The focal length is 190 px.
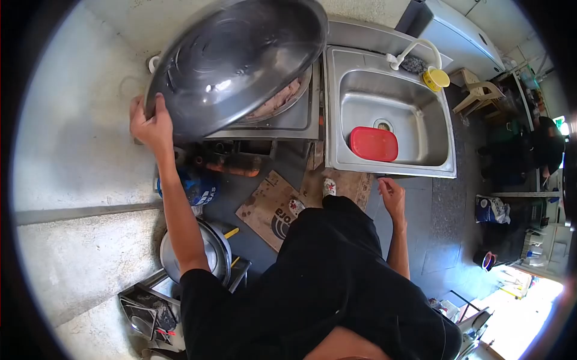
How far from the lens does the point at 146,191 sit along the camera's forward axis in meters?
0.931

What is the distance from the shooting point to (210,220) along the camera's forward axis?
4.808 ft

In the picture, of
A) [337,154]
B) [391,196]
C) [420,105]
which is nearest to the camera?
[391,196]

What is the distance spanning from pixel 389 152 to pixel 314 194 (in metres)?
0.743

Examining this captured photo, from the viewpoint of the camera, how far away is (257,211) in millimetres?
1485

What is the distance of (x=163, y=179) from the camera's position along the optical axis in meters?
0.270

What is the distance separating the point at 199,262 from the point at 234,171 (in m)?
1.126

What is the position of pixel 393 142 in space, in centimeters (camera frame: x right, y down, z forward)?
(45.0, -19.0, 76.2)

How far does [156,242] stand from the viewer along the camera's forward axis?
0.838 metres

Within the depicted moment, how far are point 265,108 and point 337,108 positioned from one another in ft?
0.877

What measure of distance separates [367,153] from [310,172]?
27.54 inches

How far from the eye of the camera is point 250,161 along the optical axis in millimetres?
1328

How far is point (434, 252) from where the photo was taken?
1.417m

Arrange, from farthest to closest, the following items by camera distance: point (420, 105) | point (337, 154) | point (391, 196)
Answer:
point (420, 105) → point (337, 154) → point (391, 196)

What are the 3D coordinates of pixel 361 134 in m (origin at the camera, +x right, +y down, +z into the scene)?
(0.292, -0.222, 0.770)

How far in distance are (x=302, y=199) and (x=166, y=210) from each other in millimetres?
1228

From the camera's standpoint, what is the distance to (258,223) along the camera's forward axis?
1.489m

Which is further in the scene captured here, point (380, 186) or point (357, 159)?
point (357, 159)

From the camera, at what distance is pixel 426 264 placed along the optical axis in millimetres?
1416

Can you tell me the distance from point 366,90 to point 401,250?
722mm

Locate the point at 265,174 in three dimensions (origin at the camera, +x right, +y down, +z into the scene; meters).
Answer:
(-0.254, -0.072, 1.481)

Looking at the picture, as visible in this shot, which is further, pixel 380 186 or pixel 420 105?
pixel 420 105
